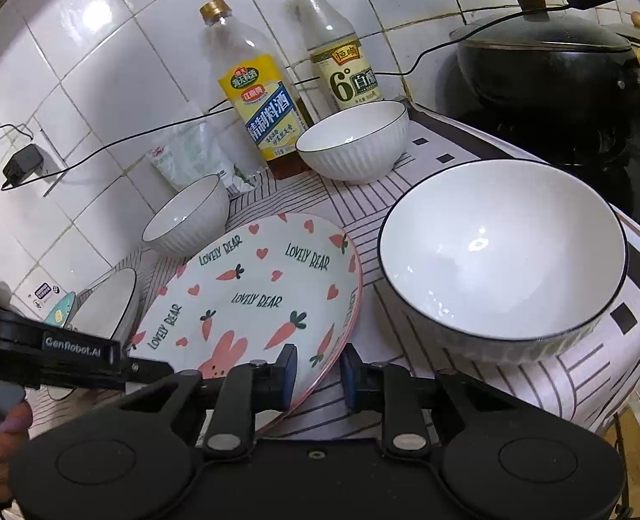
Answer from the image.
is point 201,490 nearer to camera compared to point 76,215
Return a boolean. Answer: true
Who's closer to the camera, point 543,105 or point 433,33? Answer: point 543,105
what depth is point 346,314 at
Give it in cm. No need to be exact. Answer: 17
